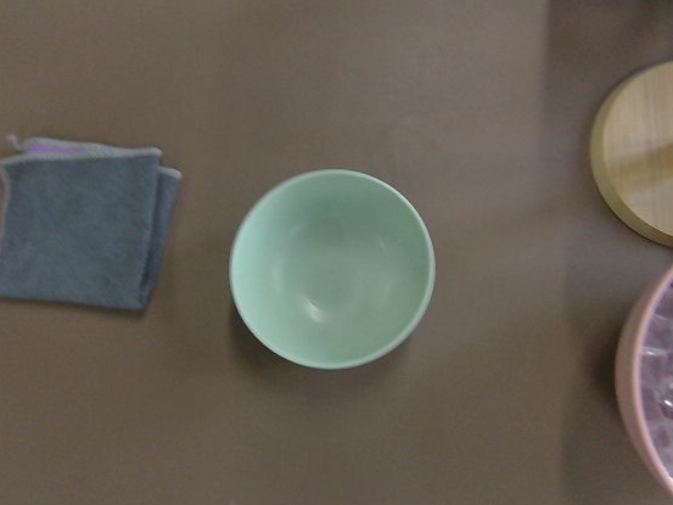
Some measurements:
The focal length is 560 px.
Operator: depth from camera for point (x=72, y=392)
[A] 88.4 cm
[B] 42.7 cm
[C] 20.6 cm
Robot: [B]
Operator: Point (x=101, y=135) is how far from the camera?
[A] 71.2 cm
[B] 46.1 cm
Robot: [B]
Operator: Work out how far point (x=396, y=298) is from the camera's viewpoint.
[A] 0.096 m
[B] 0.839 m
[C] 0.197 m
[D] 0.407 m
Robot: [D]
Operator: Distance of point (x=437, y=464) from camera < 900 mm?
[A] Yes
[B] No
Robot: [A]
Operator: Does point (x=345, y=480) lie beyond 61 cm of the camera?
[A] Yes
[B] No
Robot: [B]
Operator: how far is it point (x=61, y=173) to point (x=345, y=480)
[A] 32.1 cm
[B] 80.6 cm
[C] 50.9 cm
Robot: [A]
